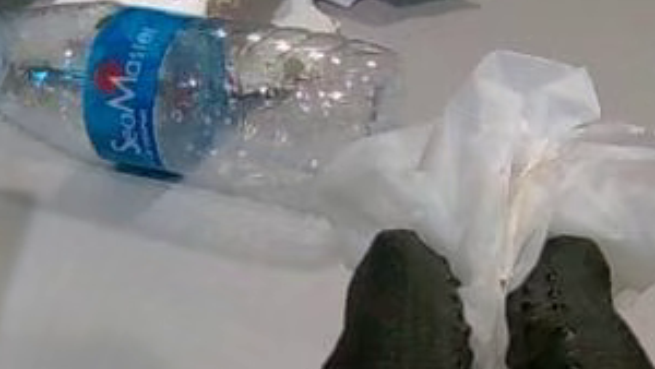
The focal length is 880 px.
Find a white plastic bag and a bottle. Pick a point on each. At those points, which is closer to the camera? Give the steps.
White plastic bag: pixel (522, 167), depth ≈ 9.6 cm
Bottle: pixel (236, 108), depth ≈ 26.7 cm
Depths: 9.6 < 26.7
Closer to the camera: white plastic bag
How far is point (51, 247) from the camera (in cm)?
25.4
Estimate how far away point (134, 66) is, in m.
0.261
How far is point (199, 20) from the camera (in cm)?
27.5
